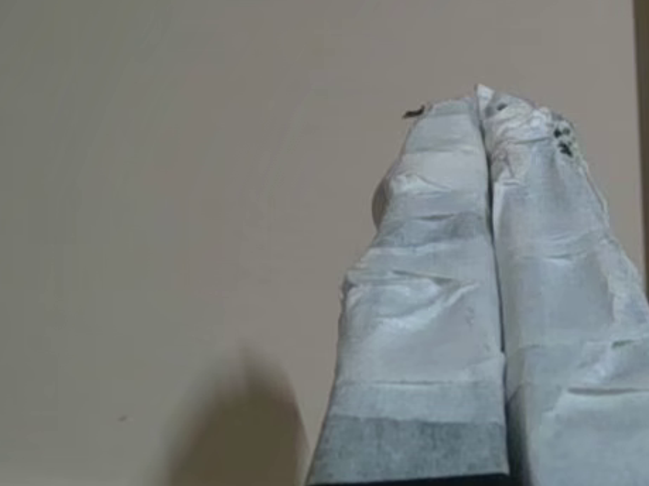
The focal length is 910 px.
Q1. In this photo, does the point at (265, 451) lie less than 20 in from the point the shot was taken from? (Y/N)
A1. Y

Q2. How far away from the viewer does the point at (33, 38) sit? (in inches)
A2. 10.4 in

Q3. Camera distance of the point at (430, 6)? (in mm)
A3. 255 mm

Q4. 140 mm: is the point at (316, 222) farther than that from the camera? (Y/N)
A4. Y

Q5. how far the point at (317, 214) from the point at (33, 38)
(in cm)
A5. 10.2 cm

